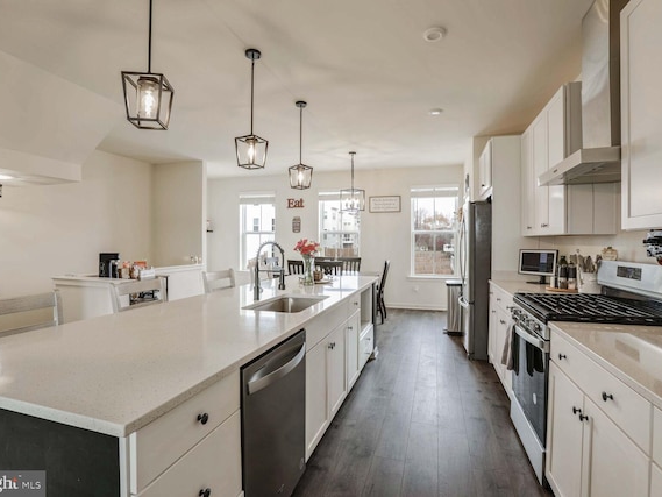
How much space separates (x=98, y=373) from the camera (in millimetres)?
1046

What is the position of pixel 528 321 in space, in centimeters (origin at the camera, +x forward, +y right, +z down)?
(199, 117, 43)

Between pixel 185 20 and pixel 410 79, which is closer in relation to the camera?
pixel 185 20

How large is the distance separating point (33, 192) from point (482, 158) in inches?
229

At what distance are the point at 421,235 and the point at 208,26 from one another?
16.6 ft

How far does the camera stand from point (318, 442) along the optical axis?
6.76 ft

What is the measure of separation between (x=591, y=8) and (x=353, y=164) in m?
4.25

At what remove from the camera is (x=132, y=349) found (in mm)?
1271

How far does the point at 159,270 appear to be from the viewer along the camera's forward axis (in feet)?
15.5

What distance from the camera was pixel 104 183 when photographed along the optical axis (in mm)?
5525

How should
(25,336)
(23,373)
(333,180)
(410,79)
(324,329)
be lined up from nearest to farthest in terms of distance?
(23,373) → (25,336) → (324,329) → (410,79) → (333,180)

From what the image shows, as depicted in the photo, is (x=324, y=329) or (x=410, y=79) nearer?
(x=324, y=329)

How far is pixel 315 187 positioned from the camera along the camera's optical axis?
23.0 feet

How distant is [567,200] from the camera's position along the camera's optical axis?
243 centimetres

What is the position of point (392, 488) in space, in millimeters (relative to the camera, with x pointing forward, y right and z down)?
(1785, 326, 1264)

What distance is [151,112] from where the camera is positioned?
168 centimetres

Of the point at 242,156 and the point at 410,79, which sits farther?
the point at 242,156

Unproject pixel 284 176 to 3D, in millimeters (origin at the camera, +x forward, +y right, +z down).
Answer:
(7192, -979, -1524)

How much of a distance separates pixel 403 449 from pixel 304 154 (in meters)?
4.54

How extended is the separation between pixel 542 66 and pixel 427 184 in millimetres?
3621

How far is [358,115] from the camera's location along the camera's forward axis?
385cm

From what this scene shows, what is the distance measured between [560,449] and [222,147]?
5174 mm

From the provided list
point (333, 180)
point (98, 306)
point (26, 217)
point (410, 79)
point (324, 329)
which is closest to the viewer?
point (324, 329)
